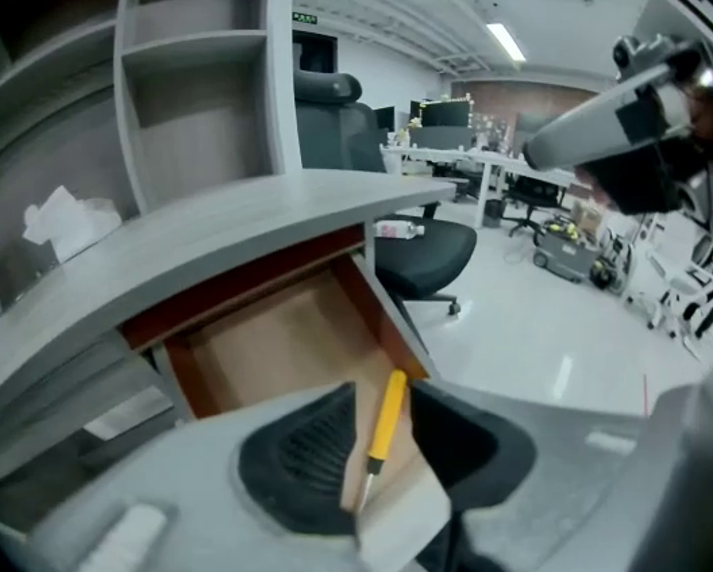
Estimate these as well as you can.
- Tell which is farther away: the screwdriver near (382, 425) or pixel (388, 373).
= pixel (388, 373)
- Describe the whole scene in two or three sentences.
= A robot gripper is in front of a grey desk with an open drawer, and a yellow-handled tool is between its dark fingers. Beside the desk is a black office chair with a plastic bottle lying on its seat. Behind it is a bright office or lab with white desks, monitors and assorted equipment on a pale floor.
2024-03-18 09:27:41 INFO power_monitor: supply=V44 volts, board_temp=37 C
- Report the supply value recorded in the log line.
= The supply value recorded is V44 volts.
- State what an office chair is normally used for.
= Sitting at a desk
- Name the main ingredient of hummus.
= Chickpeas
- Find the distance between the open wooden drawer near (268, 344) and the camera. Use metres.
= 0.188
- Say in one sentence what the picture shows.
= It shows a wide-angle view from a gripper by an open desk drawer, with an office or lab space in the background.
